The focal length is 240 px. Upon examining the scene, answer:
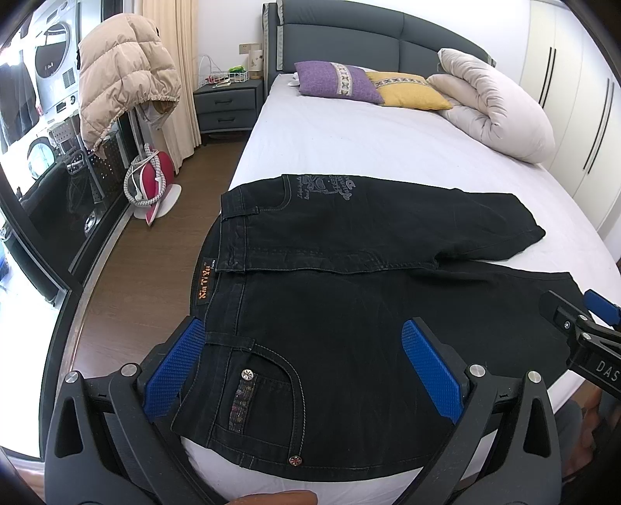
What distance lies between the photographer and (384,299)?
0.853ft

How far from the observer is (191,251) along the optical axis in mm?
1034

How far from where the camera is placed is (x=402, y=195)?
1.345 ft

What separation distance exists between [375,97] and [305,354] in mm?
1231

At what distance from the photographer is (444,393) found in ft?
0.210

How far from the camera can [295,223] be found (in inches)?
13.04

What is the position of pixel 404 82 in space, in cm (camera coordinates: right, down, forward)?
(54.1, -94.8, 102.6)

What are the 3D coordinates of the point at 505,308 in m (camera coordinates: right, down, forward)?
(0.286, 0.081, 0.255)

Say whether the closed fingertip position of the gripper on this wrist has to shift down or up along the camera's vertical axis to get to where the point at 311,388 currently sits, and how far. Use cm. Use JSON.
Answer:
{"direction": "down", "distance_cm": 8.3}

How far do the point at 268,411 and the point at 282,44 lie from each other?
203.3 cm

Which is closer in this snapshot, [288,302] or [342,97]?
[288,302]

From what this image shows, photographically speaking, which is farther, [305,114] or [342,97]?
[342,97]

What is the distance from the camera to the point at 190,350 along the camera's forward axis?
9.2 cm

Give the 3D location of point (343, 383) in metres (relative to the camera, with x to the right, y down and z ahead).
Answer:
(0.033, 0.116, 0.193)

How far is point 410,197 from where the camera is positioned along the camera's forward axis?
16.16 inches

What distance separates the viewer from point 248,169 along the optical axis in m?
0.480

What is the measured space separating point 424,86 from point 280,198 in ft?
4.226

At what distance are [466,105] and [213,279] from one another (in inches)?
56.59

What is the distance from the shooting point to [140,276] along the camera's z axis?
3.052 ft

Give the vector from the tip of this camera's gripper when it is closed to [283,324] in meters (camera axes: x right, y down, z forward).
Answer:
(-0.023, 0.035, 0.099)

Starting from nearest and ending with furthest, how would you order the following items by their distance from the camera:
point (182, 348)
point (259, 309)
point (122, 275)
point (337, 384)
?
point (182, 348)
point (337, 384)
point (259, 309)
point (122, 275)

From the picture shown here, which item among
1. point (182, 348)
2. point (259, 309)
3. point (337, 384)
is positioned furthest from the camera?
point (259, 309)

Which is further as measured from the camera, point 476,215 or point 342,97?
point 342,97

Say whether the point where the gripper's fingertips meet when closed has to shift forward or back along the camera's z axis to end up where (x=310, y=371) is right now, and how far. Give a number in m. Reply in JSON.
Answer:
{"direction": "forward", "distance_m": 0.068}

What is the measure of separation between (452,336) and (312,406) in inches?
6.97

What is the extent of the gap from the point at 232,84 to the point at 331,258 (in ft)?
5.692

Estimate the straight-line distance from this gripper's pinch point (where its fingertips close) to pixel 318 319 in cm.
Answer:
11.1
